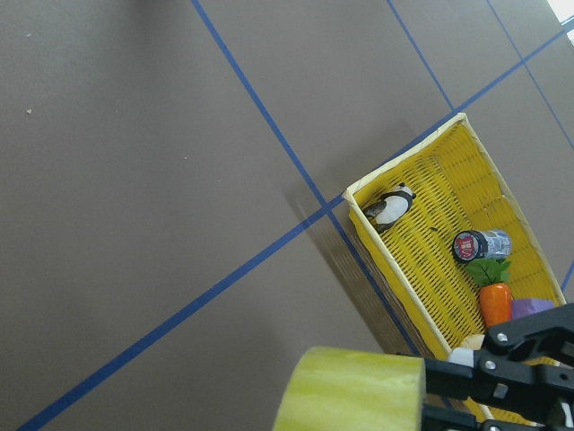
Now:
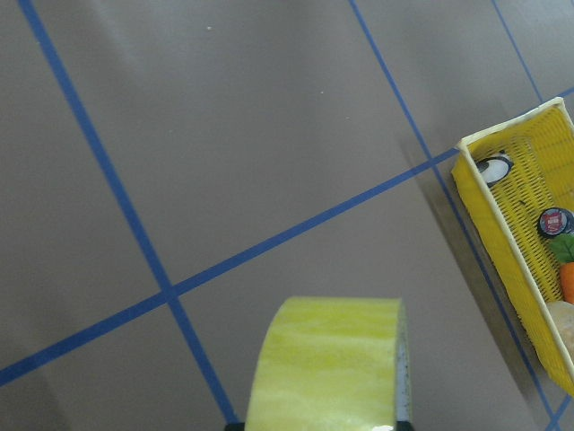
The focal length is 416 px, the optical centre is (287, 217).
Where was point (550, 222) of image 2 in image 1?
[463, 247]
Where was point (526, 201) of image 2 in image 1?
[438, 226]
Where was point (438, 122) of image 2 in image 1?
[331, 161]
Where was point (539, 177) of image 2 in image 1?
[451, 196]
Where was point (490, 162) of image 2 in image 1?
[387, 199]
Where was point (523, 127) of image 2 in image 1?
[425, 152]
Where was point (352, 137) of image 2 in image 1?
[227, 202]
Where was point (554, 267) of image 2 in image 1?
[474, 290]
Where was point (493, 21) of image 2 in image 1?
[393, 31]
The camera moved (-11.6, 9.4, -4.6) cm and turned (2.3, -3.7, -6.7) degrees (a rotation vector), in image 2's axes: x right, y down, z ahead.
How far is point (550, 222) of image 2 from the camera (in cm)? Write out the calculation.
In image 1: (463, 247)
Lens distortion: small
Without the rotation = (463, 247) rotated by (-2.3, 3.7, 6.7) degrees = (491, 288)
Shift in y = 288 - 222 = 66 px
Pixels from centre = 288 - 217 = 71 px
Depth = (focal length · move down - pixels from centre · move ahead) / shift = (416 · 9.4 - 71 · (-4.6)) / 66 = (3910.4 - (-326.6)) / 66 = 4237 / 66 = 64.2 cm
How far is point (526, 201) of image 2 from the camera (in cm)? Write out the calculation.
In image 1: (438, 226)
Lens distortion: small
Without the rotation = (438, 226) rotated by (-2.3, 3.7, 6.7) degrees = (466, 263)
Shift in y = 263 - 201 = 62 px
Pixels from centre = 263 - 217 = 46 px
Depth = (focal length · move down - pixels from centre · move ahead) / shift = (416 · 9.4 - 46 · (-4.6)) / 62 = (3910.4 - (-211.6)) / 62 = 4122 / 62 = 66.5 cm
